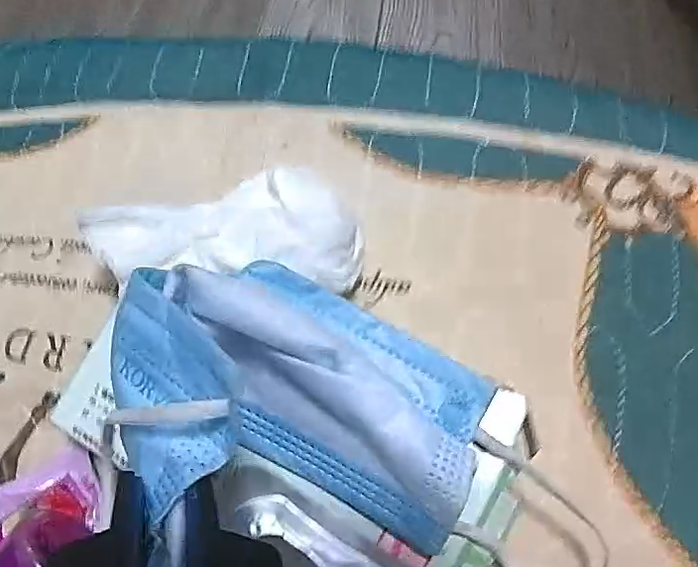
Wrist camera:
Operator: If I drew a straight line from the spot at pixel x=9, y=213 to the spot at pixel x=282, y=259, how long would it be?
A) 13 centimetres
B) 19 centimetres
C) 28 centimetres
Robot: A
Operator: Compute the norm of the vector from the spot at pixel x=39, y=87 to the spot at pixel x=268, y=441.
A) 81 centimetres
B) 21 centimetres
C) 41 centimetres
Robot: B
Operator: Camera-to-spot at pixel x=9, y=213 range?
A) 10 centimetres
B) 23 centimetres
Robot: B
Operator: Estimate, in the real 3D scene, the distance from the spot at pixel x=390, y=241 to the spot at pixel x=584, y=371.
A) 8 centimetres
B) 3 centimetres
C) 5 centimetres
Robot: A
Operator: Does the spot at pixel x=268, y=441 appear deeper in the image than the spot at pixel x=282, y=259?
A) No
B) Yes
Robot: A
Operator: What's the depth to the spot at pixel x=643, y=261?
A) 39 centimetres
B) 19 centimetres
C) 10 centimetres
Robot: B
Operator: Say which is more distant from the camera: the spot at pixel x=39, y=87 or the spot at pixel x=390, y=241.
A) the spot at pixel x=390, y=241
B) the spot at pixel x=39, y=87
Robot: B
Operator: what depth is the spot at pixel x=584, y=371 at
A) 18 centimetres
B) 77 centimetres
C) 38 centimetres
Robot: A
